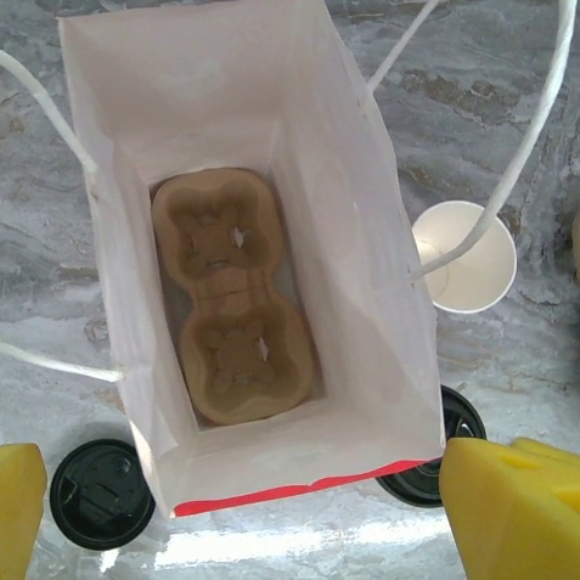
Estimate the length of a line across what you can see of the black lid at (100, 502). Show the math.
True size ≈ 8.9 cm
Endpoints: (80, 447), (117, 547)
Size in pixels = √((117 − 80)² + (547 − 447)²) = 107 px
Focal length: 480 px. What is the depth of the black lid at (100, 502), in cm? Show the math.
Depth = focal length × true size / size in pixels = 480 × 8.9 / 107 = 39.9 cm
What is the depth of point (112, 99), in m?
0.264
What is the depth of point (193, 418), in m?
0.372
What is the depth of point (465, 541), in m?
0.084
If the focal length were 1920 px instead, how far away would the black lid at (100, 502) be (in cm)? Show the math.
Depth = focal length × true size / size in pixels = 1920 × 8.9 / 107 = 159.7 cm
